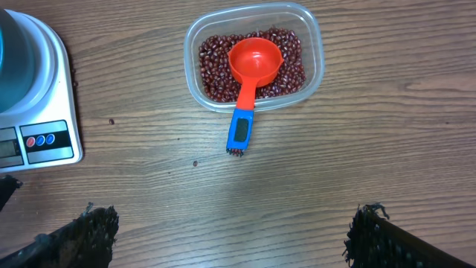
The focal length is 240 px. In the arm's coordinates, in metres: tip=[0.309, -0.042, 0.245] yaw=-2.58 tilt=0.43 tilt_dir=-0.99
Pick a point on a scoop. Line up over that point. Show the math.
Scoop: at (255, 59)
Going straight down, the gripper lands at: (238, 157)
Offset right in the image ≈ 0.021 m
Offset up in the image ≈ 0.132 m
Image right, in the arm's axes = (cos(yaw), sin(yaw)) = (cos(-2.58), sin(-2.58)) = (-0.846, -0.533)
Image up, in the arm's axes = (-sin(yaw), cos(yaw)) = (0.533, -0.846)
Move = offset right × image right + offset up × image up = 0.021 × (-0.846, -0.533) + 0.132 × (0.533, -0.846) = (0.053, -0.123) m
New position = tip + move = (0.309, -0.042) + (0.053, -0.123) = (0.362, -0.165) m
Length of the move = √(0.053² + (-0.123)²) = 0.134 m
Already lined up (within 0.02 m)? 0.134 ≥ 0.02, so no
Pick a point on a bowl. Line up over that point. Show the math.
Bowl: at (243, 19)
Going straight down, the gripper lands at: (238, 157)
Offset right in the image ≈ 0.005 m
Offset up in the image ≈ 0.172 m
Image right, in the arm's axes = (cos(yaw), sin(yaw)) = (cos(-2.58), sin(-2.58)) = (-0.846, -0.533)
Image up, in the arm's axes = (-sin(yaw), cos(yaw)) = (0.533, -0.846)
Move = offset right × image right + offset up × image up = 0.005 × (-0.846, -0.533) + 0.172 × (0.533, -0.846) = (0.087, -0.148) m
New position = tip + move = (0.309, -0.042) + (0.087, -0.148) = (0.396, -0.190) m
Length of the move = √(0.087² + (-0.148)²) = 0.172 m
Already lined up (within 0.02 m)? 0.172 ≥ 0.02, so no
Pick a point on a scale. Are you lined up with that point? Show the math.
Scale: at (40, 144)
Going straight down, the gripper lands at: (238, 157)
Offset right in the image ≈ -0.281 m
Offset up in the image ≈ 0.016 m
Image right, in the arm's axes = (cos(yaw), sin(yaw)) = (cos(-2.58), sin(-2.58)) = (-0.846, -0.533)
Image up, in the arm's axes = (-sin(yaw), cos(yaw)) = (0.533, -0.846)
Move = offset right × image right + offset up × image up = -0.281 × (-0.846, -0.533) + 0.016 × (0.533, -0.846) = (0.246, 0.136) m
New position = tip + move = (0.309, -0.042) + (0.246, 0.136) = (0.555, 0.094) m
Length of the move = √(0.246² + 0.136²) = 0.281 m
Lined up (within 0.02 m)? 0.281 ≥ 0.02, so no
